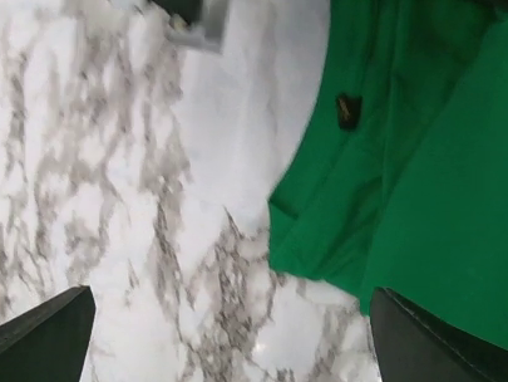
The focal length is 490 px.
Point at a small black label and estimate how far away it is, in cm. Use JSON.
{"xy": [346, 112], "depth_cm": 26.3}
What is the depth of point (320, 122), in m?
0.275
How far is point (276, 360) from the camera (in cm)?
31.1
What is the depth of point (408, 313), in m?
0.117
